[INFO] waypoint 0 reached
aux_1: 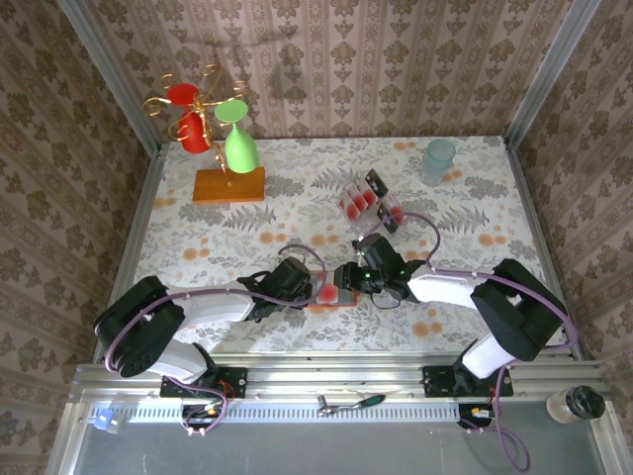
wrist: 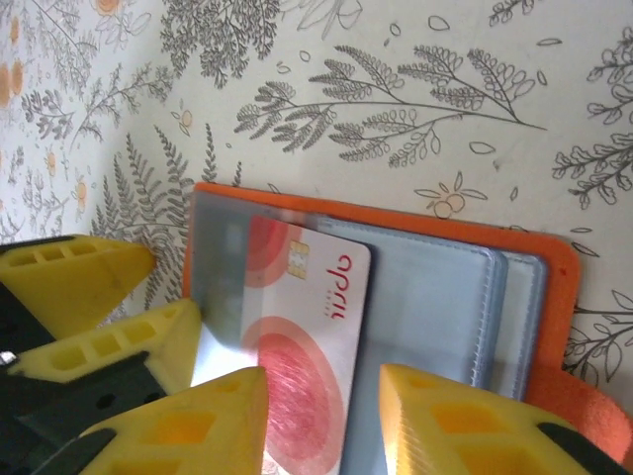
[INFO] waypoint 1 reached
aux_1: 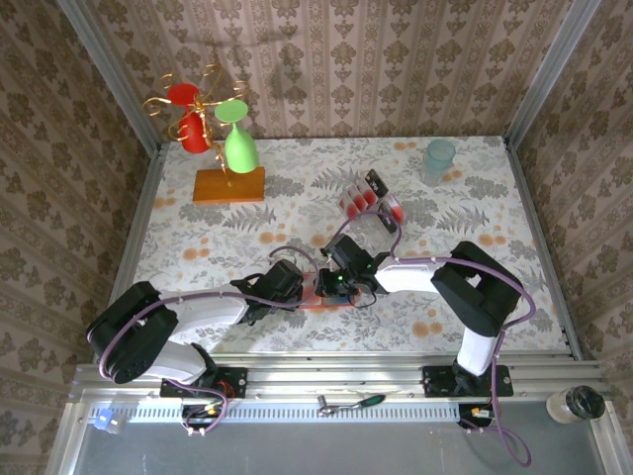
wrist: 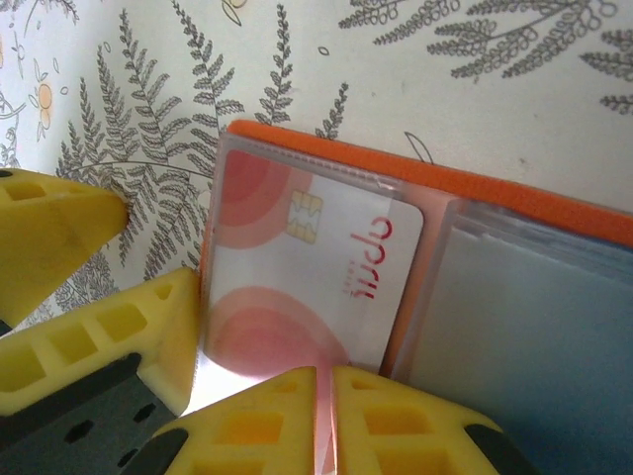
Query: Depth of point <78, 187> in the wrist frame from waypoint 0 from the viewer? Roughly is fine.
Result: ~10 in.
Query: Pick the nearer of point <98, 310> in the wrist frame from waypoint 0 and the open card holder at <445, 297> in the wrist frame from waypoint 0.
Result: The open card holder at <445, 297> in the wrist frame from waypoint 0.
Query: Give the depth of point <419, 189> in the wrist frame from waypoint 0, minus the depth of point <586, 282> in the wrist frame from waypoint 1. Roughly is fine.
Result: 2 in.
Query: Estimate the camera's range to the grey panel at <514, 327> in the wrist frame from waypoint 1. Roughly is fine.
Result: ~3 in.
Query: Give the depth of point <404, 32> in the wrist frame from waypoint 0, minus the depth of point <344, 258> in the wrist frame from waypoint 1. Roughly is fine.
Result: 1 in.
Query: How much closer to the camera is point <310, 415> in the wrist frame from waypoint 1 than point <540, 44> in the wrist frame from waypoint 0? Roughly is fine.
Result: 1 in.
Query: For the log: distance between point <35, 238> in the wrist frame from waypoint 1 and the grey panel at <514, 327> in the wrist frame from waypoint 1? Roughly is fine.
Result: ~6 in.
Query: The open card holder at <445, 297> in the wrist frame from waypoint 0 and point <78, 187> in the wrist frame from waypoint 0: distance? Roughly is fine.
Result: ~10 in.
